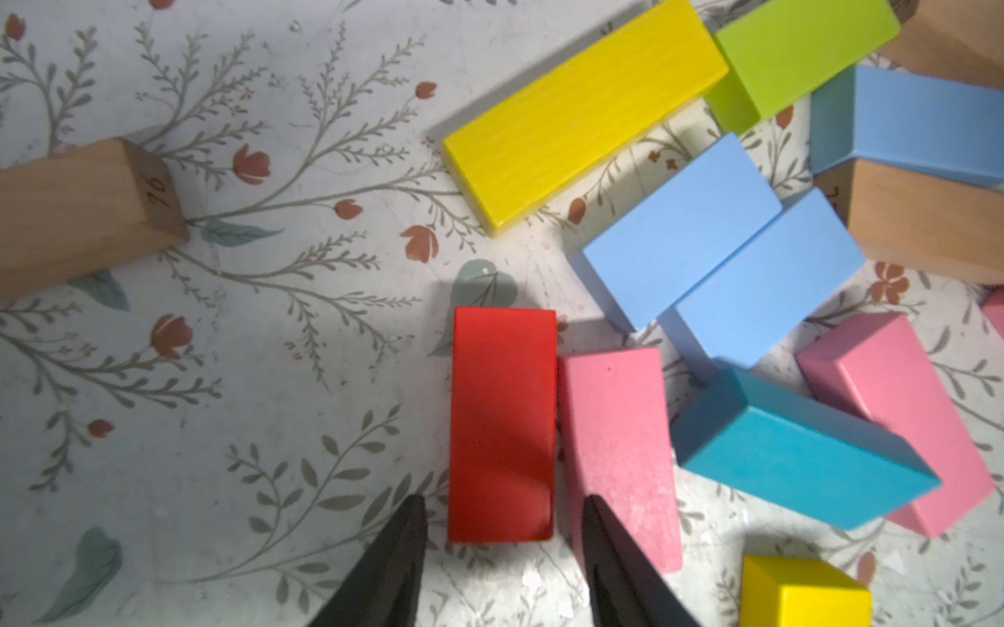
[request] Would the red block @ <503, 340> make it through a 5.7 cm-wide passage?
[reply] yes
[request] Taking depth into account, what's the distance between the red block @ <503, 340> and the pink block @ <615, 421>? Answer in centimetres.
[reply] roughly 3.9 cm
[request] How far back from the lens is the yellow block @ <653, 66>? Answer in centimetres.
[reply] roughly 10.8 cm
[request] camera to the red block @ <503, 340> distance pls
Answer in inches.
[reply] roughly 3.9 in
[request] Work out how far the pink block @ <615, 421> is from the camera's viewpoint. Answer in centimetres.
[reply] roughly 10.2 cm
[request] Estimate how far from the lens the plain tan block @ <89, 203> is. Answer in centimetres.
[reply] roughly 9.0 cm
